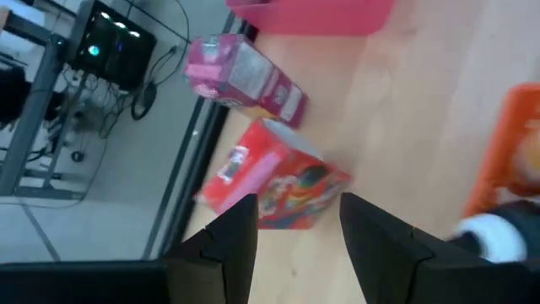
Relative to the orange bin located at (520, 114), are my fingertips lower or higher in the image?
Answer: Lower.
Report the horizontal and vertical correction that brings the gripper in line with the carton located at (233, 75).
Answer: 4.2 cm to the left, then 4.0 cm up.
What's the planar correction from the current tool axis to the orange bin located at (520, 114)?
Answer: 14.4 cm to the right, then 2.1 cm up.
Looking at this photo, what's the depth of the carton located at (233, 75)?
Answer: 22.1 cm.
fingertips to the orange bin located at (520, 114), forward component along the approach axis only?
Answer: 7.1 cm.
